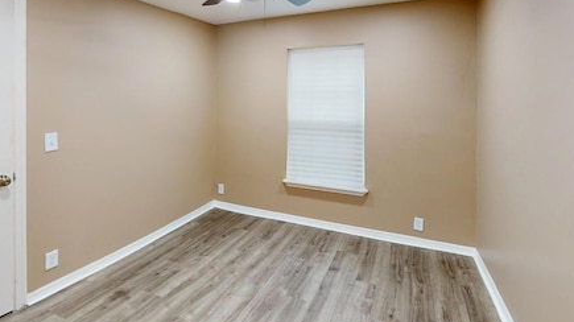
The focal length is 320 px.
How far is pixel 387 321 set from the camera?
2.25 m

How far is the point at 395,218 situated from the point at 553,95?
214cm

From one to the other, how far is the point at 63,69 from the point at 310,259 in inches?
102

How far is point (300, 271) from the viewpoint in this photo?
2858 millimetres

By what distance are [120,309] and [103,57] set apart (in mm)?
1981

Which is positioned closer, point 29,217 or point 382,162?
point 29,217

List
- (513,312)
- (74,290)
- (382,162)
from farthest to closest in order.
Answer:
(382,162) → (74,290) → (513,312)

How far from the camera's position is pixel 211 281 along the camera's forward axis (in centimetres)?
264

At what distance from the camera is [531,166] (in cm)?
176

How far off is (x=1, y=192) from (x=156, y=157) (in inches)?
54.4

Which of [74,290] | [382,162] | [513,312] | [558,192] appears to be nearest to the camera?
[558,192]

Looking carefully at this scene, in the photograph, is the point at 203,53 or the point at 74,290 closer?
the point at 74,290

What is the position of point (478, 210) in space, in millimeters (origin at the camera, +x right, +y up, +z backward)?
(1710, -430, -3017)

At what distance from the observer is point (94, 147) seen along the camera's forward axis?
2634 mm

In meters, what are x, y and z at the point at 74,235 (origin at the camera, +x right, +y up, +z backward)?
(-1.70, -0.59, -2.54)

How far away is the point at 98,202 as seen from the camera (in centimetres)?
272

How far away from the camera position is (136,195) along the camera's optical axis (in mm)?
3100

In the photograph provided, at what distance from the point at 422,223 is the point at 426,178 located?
45 centimetres

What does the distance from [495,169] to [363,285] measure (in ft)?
4.34

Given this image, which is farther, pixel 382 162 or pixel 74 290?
pixel 382 162

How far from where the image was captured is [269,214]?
402cm

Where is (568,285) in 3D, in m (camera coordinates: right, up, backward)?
(1.13, -0.49, -1.39)

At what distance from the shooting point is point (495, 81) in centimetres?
237
